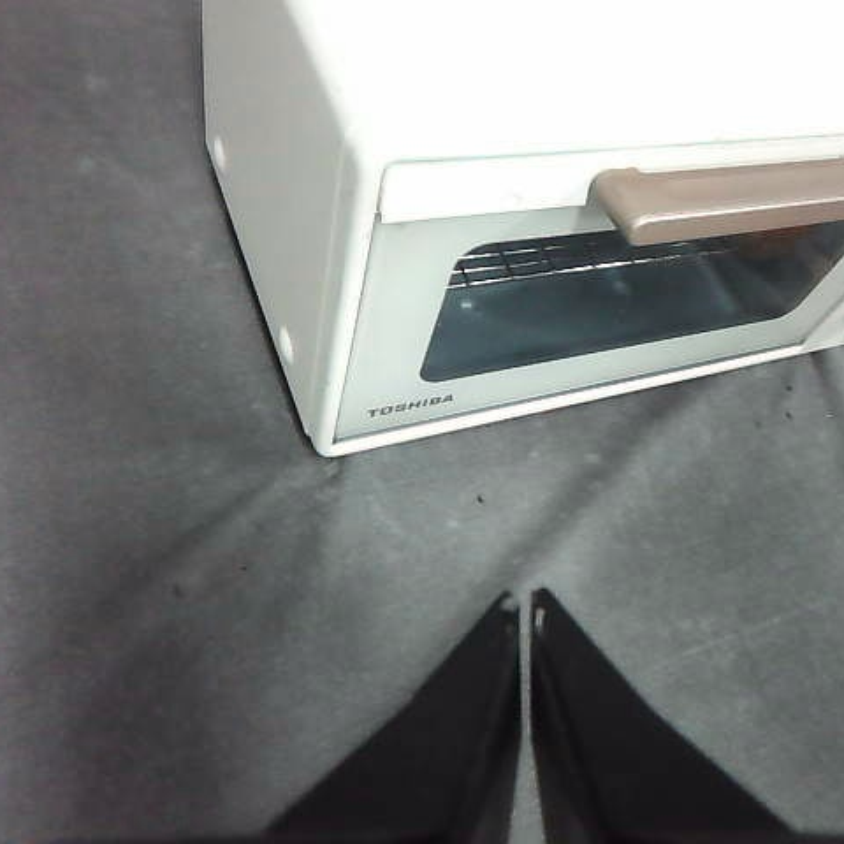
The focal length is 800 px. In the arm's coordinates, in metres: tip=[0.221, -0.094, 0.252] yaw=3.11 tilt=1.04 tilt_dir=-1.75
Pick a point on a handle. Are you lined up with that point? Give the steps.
Handle: at (756, 197)
Where the gripper would land, going straight down: below the picture
Gap right in the picture ≈ 0.092 m
Gap up in the picture ≈ 0.175 m
Picture right, in the arm's axes = (cos(yaw), sin(yaw)) = (cos(3.11), sin(3.11)) = (-1.000, 0.032)
Picture up, in the arm's axes = (-sin(yaw), cos(yaw)) = (-0.032, -1.000)
Move = gap right × picture right + gap up × picture up = 0.092 × (-1.000, 0.032) + 0.175 × (-0.032, -1.000) = (-0.098, -0.172) m
Goal = tip + move = (0.221, -0.094) + (-0.098, -0.172) = (0.123, -0.266) m
Distance to move = √((-0.098)² + (-0.172)²) = 0.198 m
Lined up (within 0.02 m)? 0.198 ≥ 0.02, so no
